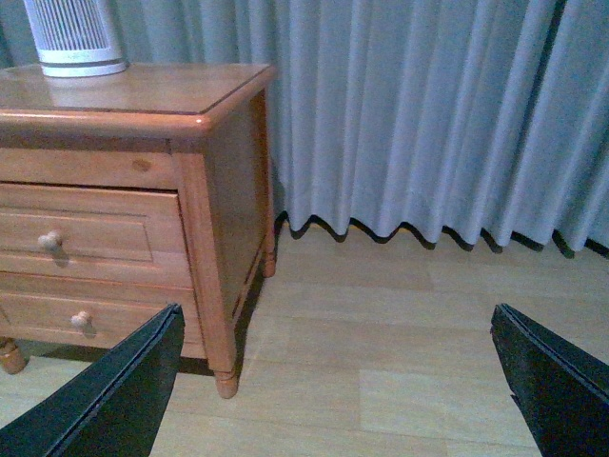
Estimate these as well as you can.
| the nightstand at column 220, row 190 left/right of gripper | Left. |
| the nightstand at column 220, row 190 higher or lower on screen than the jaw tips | Higher. |
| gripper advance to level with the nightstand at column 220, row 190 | 370 mm. |
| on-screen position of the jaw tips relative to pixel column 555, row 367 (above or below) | Above. |
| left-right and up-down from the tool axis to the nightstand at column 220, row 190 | 117 mm to the left; 126 mm down. |
